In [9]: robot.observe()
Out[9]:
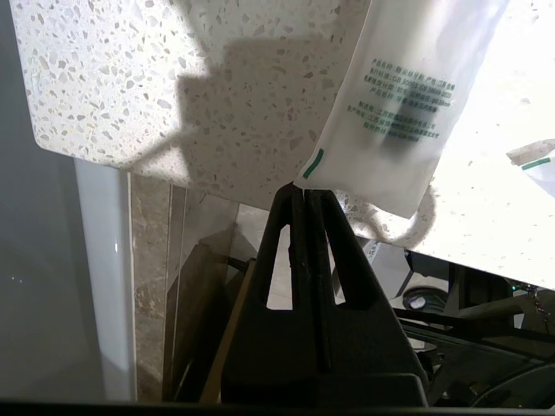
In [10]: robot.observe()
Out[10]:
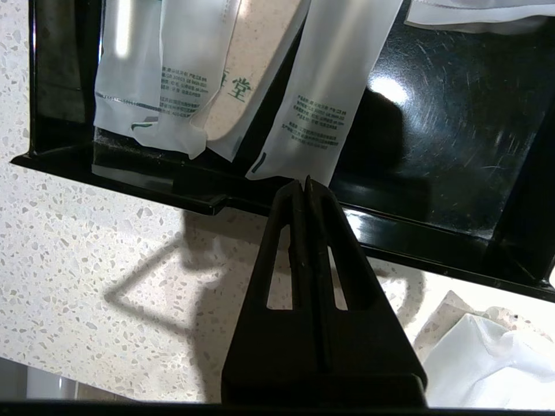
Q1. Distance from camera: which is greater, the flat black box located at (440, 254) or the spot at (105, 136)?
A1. the spot at (105, 136)

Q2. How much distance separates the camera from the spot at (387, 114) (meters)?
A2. 0.161 meters

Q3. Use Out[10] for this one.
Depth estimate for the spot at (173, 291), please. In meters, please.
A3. 0.212 meters

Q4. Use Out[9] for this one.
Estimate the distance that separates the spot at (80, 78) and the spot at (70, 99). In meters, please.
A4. 0.014 meters

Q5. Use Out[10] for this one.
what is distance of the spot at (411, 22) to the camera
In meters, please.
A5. 0.148 meters

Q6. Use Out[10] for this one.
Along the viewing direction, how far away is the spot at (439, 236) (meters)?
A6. 0.165 meters

